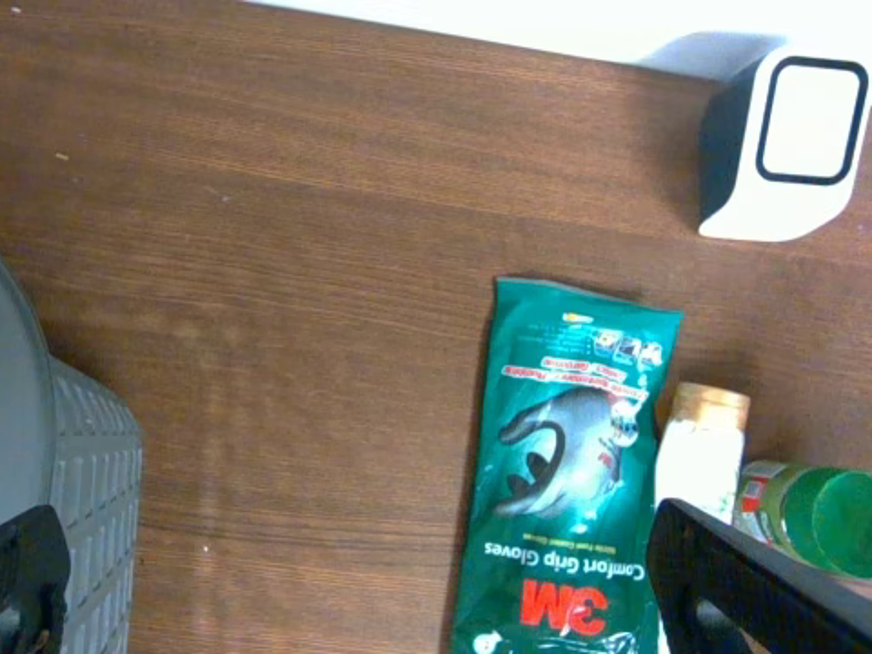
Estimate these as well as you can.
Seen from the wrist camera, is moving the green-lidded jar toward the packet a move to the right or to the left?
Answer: left
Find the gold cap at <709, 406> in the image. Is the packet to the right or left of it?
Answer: left
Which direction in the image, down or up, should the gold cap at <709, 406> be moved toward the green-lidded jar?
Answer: down
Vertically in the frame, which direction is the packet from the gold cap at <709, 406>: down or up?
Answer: down
